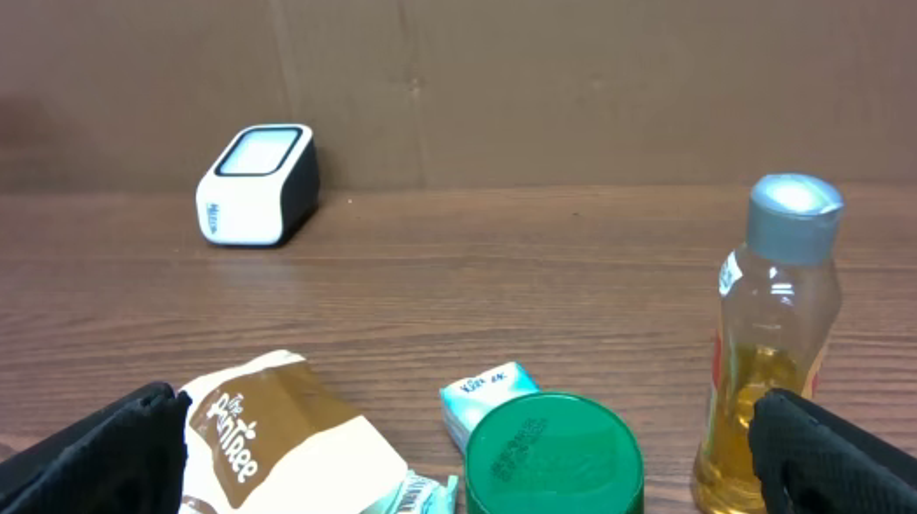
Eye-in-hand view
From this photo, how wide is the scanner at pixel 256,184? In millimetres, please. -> 116 millimeters
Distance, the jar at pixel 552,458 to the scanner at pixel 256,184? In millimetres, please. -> 421 millimeters
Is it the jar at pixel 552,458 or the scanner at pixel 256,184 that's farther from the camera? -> The scanner
